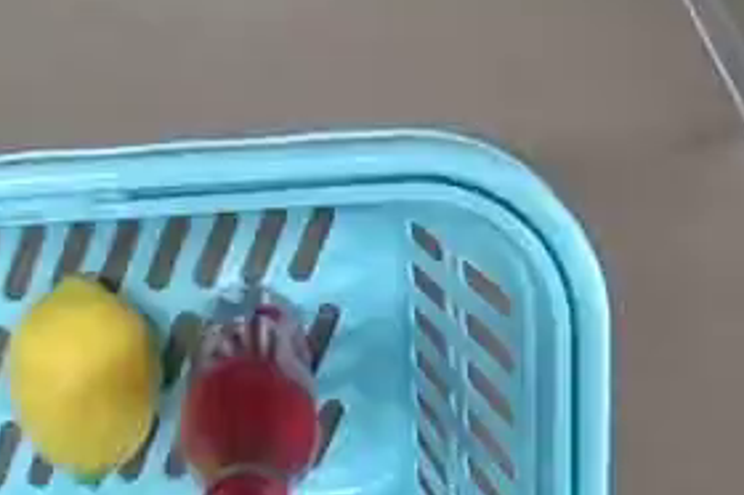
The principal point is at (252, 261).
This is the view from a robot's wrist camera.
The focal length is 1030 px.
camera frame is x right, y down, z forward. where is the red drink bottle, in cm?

(-0.1, 5.5, 34.4)

